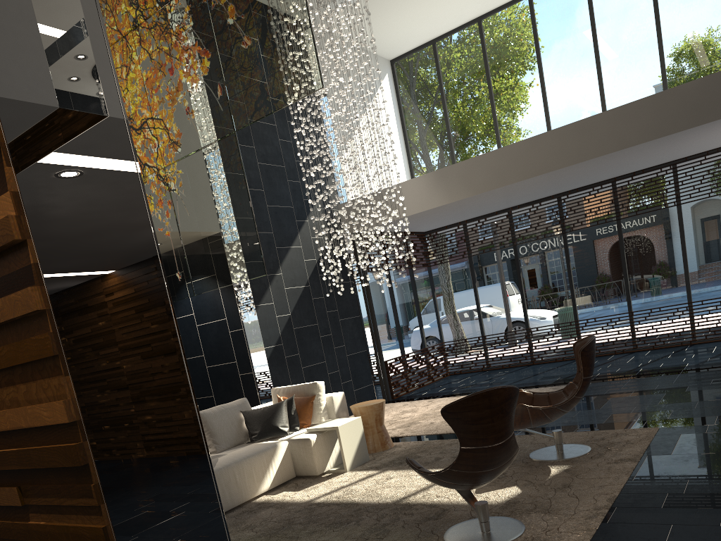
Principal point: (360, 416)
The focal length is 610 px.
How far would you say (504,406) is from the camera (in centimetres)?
322

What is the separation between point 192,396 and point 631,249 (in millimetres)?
9866

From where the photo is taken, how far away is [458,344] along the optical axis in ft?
38.7

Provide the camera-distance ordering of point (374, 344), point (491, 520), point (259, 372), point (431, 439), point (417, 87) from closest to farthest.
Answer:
point (491, 520) < point (431, 439) < point (259, 372) < point (374, 344) < point (417, 87)

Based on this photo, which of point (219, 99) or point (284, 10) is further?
point (219, 99)

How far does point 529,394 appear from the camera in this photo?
5296mm

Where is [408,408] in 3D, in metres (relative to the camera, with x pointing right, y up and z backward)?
(0.70, 0.12, -8.99)

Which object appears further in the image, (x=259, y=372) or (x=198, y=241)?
(x=259, y=372)

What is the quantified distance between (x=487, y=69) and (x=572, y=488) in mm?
8874

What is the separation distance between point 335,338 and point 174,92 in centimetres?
668

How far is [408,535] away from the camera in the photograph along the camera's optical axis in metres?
3.89

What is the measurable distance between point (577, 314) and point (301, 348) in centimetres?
502

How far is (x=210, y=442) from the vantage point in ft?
19.4

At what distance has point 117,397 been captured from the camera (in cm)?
135

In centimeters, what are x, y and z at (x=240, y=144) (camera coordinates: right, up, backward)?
(-156, 353, -786)

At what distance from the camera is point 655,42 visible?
892cm

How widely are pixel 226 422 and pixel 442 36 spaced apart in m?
8.50

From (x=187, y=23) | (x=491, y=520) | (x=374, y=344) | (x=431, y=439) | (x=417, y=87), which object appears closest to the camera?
(x=187, y=23)

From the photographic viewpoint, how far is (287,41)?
2183mm

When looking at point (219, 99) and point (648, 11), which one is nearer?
point (219, 99)

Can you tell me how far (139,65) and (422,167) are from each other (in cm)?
953

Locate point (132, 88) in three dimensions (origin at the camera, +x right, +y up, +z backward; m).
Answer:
(-1.00, 1.44, -2.67)

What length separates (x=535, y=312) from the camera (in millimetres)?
10837
